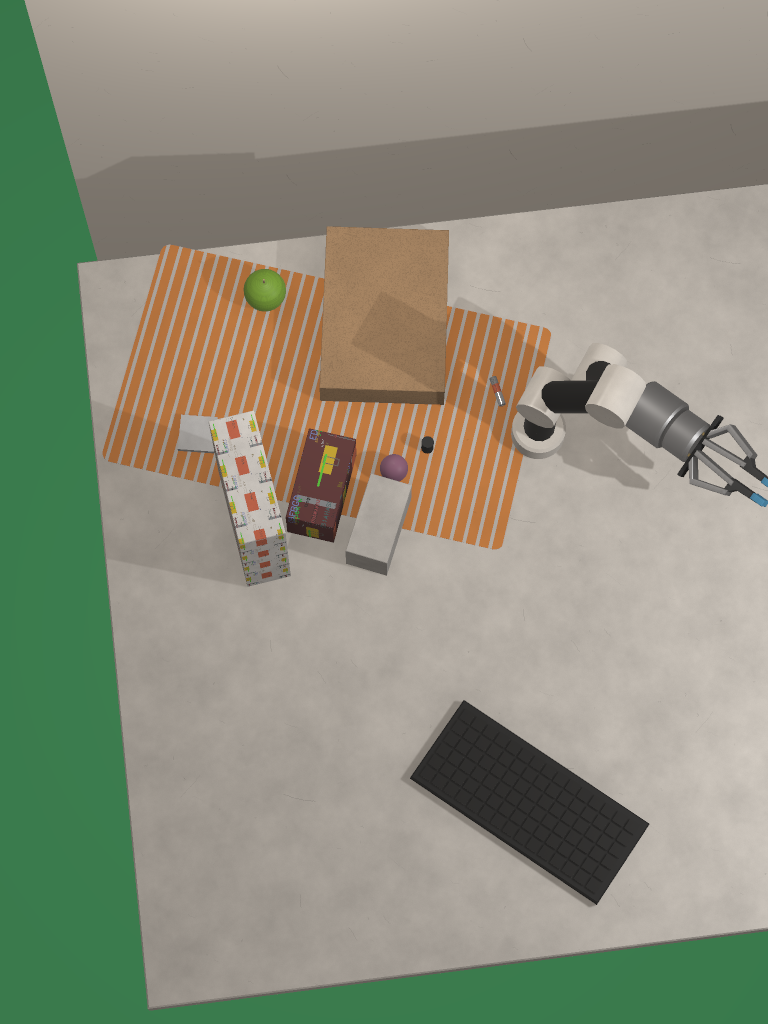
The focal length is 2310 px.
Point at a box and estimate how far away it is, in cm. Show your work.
Position in the image: (250, 498)
Opposite edges: (227, 504), (274, 492)
Size in the image = √((274 - 227)² + (504 - 492)²) = 49 px
True size ≈ 6.3 cm
Distance = focal length × true size / size in the image = 2310 × 6.3 / 49 = 297.0 cm
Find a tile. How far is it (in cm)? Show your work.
Position in the image: (195, 434)
Opposite edges: (196, 451), (199, 416)
Size in the image = √((199 - 196)² + (451 - 416)²) = 35 px
True size ≈ 5.1 cm
Distance = focal length × true size / size in the image = 2310 × 5.1 / 35 = 336.6 cm
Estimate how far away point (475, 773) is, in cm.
312.0
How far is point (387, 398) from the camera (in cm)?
327.7
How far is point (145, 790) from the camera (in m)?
3.13
